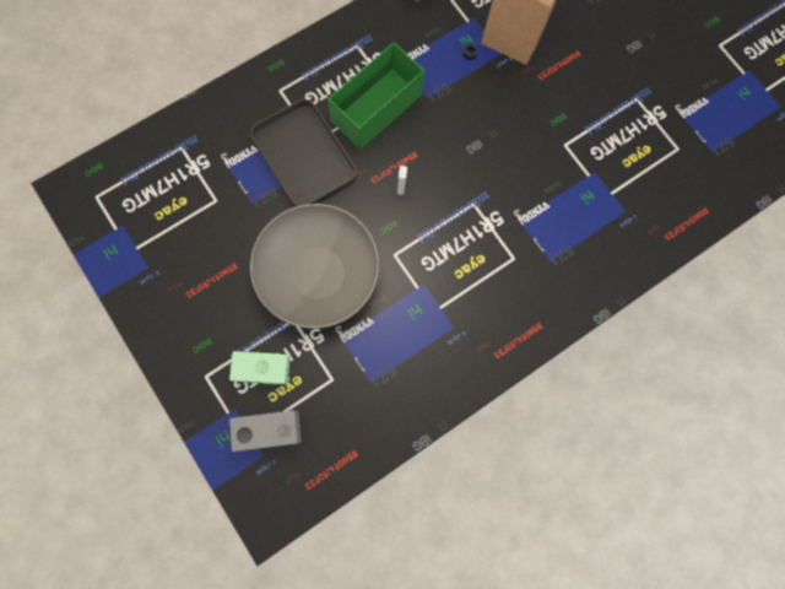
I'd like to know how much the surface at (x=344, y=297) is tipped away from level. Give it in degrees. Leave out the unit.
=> 26
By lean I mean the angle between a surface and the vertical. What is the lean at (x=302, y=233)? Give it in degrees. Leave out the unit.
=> 61
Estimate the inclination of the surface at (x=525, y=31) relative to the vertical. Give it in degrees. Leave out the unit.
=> 0
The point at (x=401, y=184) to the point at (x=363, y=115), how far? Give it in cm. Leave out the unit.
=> 13.0
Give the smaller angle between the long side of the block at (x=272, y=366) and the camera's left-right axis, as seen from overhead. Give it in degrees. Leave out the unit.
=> 3
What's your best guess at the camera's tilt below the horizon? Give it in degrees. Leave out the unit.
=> 78
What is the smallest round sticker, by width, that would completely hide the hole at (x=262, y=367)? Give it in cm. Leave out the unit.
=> 1.7
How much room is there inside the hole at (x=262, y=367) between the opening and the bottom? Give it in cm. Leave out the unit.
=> 0.6
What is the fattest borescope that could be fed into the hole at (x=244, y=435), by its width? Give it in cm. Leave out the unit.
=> 1.9
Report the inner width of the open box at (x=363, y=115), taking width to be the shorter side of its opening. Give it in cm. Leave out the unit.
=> 5.5
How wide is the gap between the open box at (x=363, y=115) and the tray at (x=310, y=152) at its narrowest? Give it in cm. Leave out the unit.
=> 1.0
